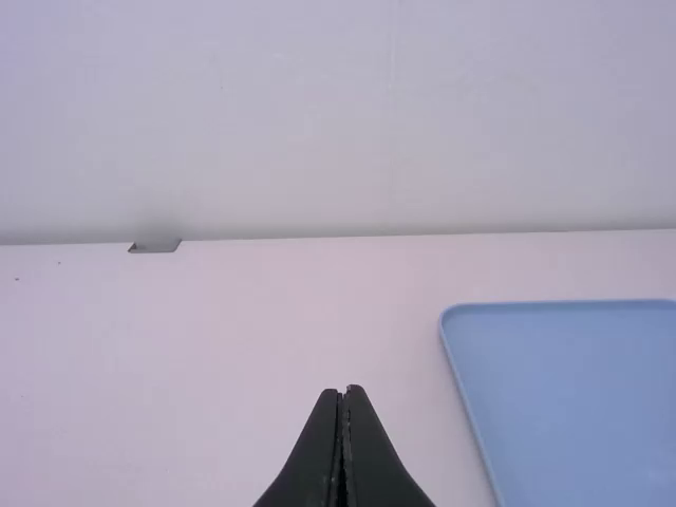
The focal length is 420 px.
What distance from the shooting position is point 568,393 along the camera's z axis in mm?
332

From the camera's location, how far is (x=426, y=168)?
0.56 metres

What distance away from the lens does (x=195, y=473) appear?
0.28 meters

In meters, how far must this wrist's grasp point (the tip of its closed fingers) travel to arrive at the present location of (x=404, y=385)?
0.27

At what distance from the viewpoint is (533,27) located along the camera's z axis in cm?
47.6

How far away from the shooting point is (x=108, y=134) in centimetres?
52.9

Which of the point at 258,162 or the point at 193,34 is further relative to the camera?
the point at 258,162

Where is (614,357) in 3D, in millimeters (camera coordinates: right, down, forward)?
(245, 88, 366)

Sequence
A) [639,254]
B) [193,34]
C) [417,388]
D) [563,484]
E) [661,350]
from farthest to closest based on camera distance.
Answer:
1. [639,254]
2. [193,34]
3. [661,350]
4. [417,388]
5. [563,484]

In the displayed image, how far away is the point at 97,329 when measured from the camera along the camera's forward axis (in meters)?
0.41

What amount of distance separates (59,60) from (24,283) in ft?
0.88

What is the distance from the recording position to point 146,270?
0.51 m

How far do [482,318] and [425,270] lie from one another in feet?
0.34

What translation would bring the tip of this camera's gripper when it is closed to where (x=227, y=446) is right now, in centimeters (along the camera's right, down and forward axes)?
(-8.2, 10.2, 20.5)

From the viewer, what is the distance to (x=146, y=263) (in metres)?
0.52

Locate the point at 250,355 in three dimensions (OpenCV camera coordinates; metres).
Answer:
(-0.081, 0.089, 0.380)

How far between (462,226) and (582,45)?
261mm

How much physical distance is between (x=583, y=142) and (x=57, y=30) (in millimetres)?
660

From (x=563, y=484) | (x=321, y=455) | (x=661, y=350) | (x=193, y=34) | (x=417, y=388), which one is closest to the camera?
(x=321, y=455)

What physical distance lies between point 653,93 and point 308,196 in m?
0.46

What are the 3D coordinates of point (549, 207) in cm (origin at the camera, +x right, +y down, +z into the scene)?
(30.2, -7.3, 59.1)

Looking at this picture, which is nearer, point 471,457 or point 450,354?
point 471,457

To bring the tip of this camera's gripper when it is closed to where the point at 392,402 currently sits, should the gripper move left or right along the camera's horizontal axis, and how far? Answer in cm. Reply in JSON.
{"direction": "right", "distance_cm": 4.2}

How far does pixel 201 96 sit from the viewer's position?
0.51m

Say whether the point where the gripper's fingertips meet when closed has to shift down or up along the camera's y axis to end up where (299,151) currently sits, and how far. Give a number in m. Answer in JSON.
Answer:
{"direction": "up", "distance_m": 0.175}

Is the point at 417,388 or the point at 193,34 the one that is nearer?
the point at 417,388

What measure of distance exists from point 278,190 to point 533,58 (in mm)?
359
